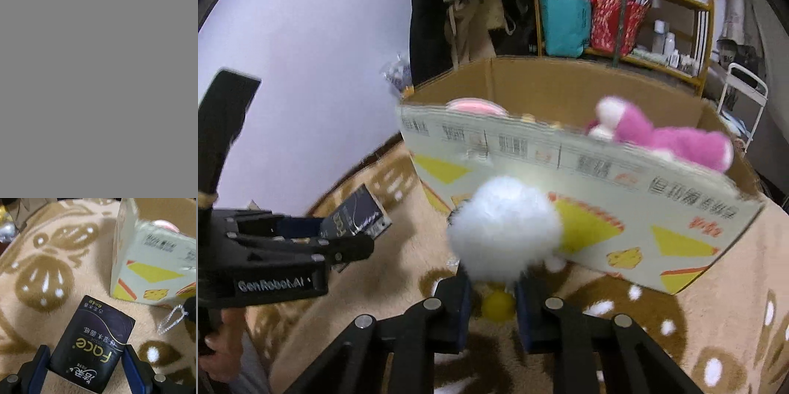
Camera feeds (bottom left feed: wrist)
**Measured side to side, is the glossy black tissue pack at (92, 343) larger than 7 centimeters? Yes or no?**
No

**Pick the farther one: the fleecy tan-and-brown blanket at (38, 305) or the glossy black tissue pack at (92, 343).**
The fleecy tan-and-brown blanket

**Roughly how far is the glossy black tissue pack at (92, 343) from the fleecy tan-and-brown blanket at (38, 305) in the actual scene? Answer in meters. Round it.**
Approx. 0.12 meters

